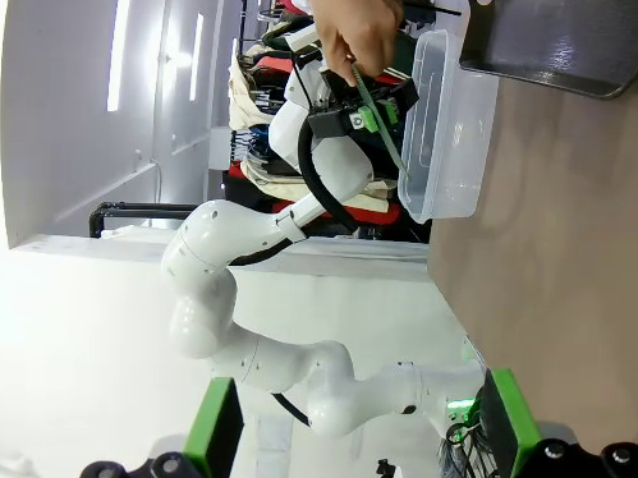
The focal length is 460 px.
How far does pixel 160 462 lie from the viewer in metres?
0.09

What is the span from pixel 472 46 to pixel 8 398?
9.493 ft

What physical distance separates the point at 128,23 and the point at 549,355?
359.4cm

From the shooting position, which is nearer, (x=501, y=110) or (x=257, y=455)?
(x=501, y=110)

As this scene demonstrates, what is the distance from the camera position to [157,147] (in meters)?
4.29

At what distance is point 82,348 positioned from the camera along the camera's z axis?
2.10 meters

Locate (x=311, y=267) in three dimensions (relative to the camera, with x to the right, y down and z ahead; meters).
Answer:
(-0.035, 0.129, 2.080)

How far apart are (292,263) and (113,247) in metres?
0.89

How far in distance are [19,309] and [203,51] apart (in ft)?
14.08

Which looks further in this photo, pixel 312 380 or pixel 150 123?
pixel 150 123

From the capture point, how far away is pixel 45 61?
2.05 meters

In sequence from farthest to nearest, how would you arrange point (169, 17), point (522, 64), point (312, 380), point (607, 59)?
point (169, 17)
point (312, 380)
point (522, 64)
point (607, 59)

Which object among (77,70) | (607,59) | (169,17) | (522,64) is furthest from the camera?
(169,17)

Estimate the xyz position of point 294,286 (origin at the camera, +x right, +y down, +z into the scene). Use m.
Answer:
(-0.108, 0.209, 2.017)

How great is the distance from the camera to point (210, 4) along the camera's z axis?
5316mm

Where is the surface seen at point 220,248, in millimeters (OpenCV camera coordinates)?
(-161, 15, 744)

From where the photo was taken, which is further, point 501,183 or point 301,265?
point 301,265

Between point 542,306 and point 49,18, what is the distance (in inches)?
102.07

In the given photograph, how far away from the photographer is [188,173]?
5.63m

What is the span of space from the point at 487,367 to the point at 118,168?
11.113 ft

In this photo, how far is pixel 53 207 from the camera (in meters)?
2.41

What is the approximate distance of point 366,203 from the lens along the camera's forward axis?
2085mm

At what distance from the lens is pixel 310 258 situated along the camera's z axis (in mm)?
2186
